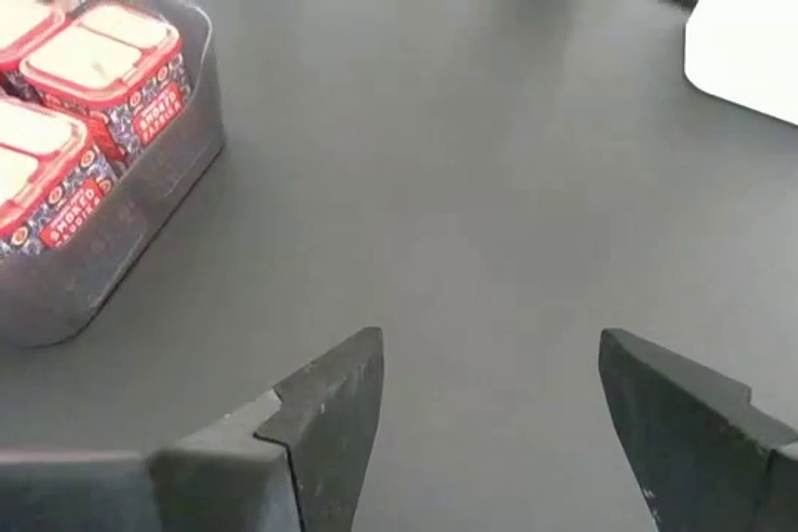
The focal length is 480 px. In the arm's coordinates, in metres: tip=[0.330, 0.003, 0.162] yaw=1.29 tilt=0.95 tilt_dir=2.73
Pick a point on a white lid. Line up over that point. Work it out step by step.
White lid: pixel (36, 132)
Going straight down, the gripper lands at: (410, 479)
Error right in the picture ≈ -0.179 m
Error up in the picture ≈ 0.119 m
Picture right, in the arm's axes = (cos(yaw), sin(yaw)) = (cos(1.29), sin(1.29)) = (0.277, 0.961)
Picture up, in the arm's axes = (-sin(yaw), cos(yaw)) = (-0.961, 0.277)
Move = error right × picture right + error up × picture up = -0.179 × (0.277, 0.961) + 0.119 × (-0.961, 0.277) = (-0.164, -0.139) m
New position = tip + move = (0.330, 0.003) + (-0.164, -0.139) = (0.166, -0.136) m
Length of the move = √((-0.164)² + (-0.139)²) = 0.215 m
Already lined up (within 0.02 m)? 0.215 ≥ 0.02, so no
